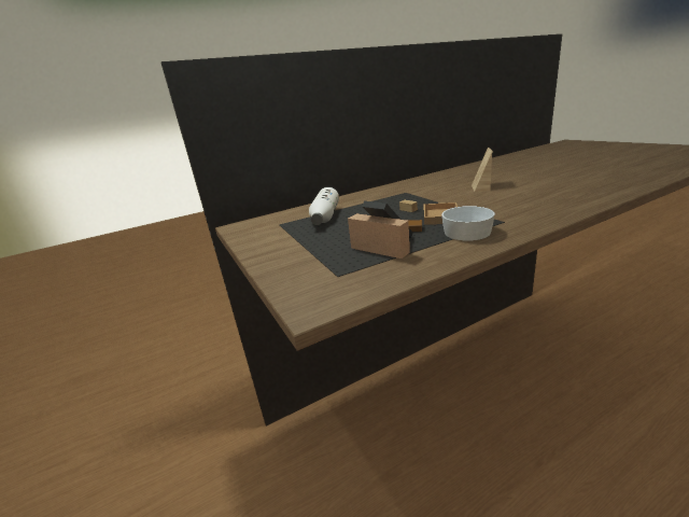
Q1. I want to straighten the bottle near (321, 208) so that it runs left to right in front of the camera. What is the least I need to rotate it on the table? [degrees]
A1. 84 deg.

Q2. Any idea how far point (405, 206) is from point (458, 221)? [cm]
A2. 25.4 centimetres.

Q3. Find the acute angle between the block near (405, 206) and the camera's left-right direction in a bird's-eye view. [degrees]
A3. 49 deg.

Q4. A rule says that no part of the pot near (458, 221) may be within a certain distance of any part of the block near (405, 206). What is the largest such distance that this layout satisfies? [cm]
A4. 15.1 centimetres.

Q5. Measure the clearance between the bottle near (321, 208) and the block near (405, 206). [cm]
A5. 17.9 centimetres.

